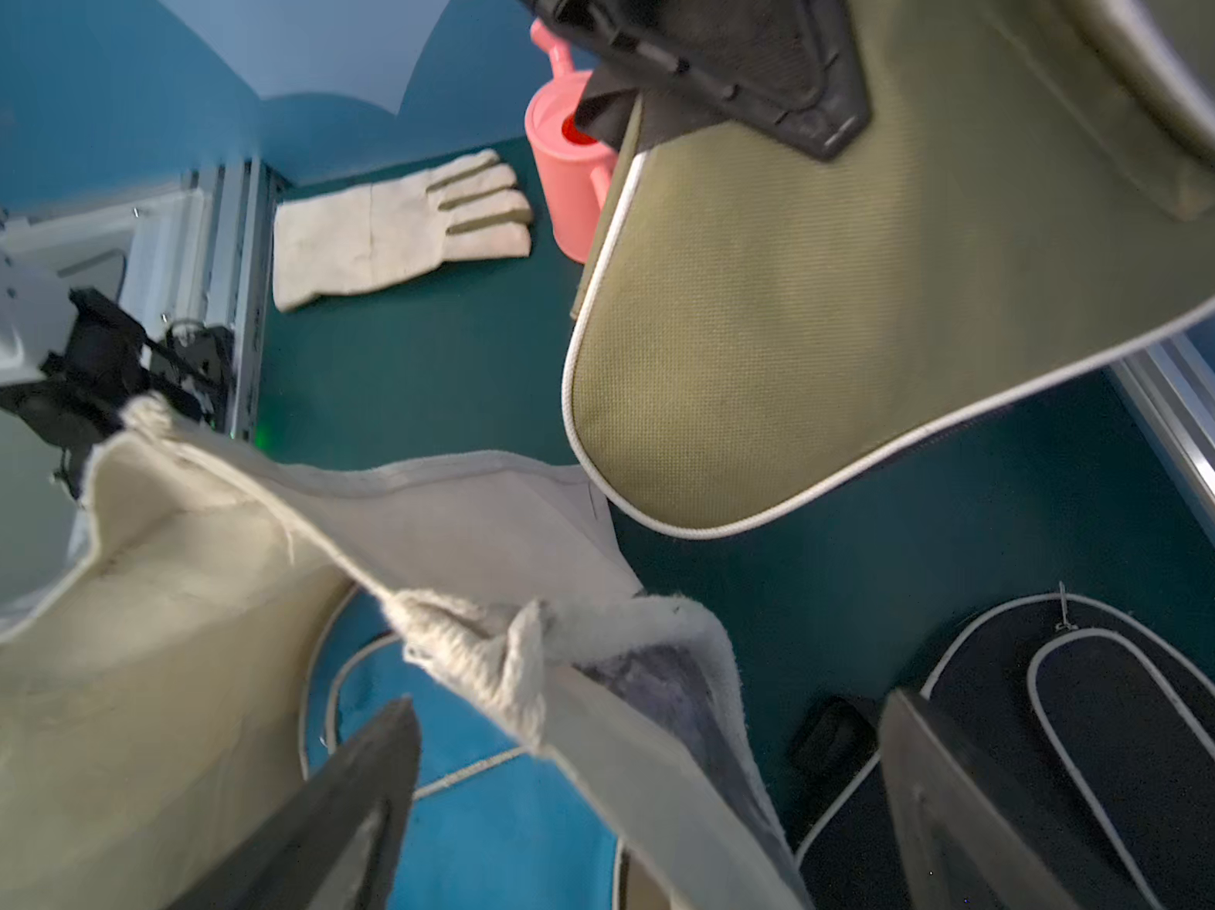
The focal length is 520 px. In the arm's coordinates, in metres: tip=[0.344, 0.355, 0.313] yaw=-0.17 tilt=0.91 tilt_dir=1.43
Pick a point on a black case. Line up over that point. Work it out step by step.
Black case: at (1131, 721)
Going straight down, the gripper lands at: (645, 718)
Offset right in the picture ≈ 0.293 m
Offset up in the picture ≈ 0.001 m
Picture right, in the arm's axes = (cos(yaw), sin(yaw)) = (cos(-0.17), sin(-0.17)) = (0.986, -0.169)
Picture up, in the arm's axes = (-sin(yaw), cos(yaw)) = (0.169, 0.986)
Move = offset right · picture right + offset up · picture up = 0.293 · (0.986, -0.169) + 0.001 · (0.169, 0.986) = (0.289, -0.049) m
Goal = tip + move = (0.344, 0.355) + (0.289, -0.049) = (0.633, 0.306) m
Distance to move = √(0.289² + (-0.049)²) = 0.293 m
Lined up already (within 0.02 m)? 0.293 ≥ 0.02, so no
